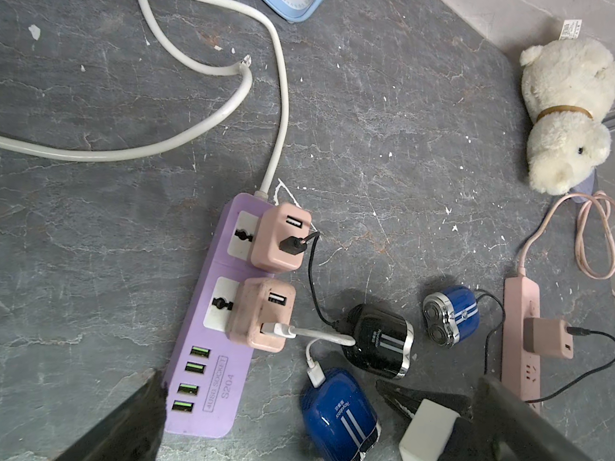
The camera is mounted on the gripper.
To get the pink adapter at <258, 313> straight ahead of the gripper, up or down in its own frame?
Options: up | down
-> down
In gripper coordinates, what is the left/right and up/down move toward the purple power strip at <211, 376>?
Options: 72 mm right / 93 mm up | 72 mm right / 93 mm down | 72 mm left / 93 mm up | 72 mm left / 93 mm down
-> 72 mm left / 93 mm down
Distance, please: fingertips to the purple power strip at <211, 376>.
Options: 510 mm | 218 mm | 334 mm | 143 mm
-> 143 mm
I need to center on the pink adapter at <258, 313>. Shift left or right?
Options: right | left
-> left
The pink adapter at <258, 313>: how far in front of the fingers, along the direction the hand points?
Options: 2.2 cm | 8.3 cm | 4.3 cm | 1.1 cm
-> 8.3 cm
